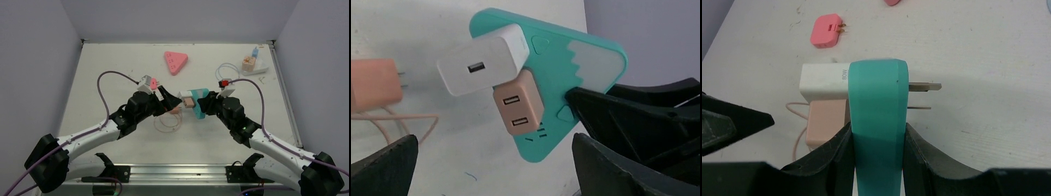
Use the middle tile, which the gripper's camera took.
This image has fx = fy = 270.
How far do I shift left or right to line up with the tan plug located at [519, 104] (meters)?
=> Right: 0.014 m.
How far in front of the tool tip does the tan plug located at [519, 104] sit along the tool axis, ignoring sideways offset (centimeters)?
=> Around 4.2 cm.
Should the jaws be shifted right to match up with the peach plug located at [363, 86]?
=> No.
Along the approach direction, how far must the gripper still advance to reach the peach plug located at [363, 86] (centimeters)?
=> Around 6.8 cm.
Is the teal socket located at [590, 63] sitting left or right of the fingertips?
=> Right.
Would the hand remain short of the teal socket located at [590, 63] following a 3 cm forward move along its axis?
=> Yes.
